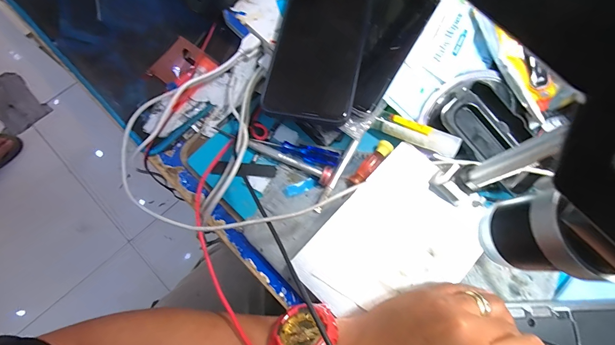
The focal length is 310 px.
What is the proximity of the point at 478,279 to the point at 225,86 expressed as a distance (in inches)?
12.15

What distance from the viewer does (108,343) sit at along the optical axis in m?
0.251

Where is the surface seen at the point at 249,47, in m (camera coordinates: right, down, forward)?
(-0.057, -0.123, 0.306)

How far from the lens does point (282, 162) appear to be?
0.301m

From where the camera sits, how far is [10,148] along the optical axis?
3.646 ft

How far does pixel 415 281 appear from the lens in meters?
0.270

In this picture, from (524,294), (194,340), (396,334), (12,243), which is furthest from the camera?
(12,243)

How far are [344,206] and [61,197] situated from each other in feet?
4.622

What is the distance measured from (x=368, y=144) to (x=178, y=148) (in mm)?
190

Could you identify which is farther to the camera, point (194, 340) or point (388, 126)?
point (388, 126)

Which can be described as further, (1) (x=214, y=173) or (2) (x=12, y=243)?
(2) (x=12, y=243)

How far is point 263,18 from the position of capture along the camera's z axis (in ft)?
1.012

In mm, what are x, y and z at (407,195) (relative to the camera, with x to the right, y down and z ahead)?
(95, 22, 290)

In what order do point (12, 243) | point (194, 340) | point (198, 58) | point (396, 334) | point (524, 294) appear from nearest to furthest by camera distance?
point (396, 334) < point (194, 340) < point (524, 294) < point (198, 58) < point (12, 243)

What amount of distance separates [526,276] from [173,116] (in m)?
0.371

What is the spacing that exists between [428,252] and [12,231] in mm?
1617

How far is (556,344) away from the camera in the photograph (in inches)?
10.05

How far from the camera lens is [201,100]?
0.318 m

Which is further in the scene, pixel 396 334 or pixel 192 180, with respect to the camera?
pixel 192 180

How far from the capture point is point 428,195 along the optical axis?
29.0 centimetres

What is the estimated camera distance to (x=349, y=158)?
30.1 cm

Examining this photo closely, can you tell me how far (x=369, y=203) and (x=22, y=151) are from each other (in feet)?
4.568

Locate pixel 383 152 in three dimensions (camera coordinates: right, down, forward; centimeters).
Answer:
(7.4, -1.9, 30.0)
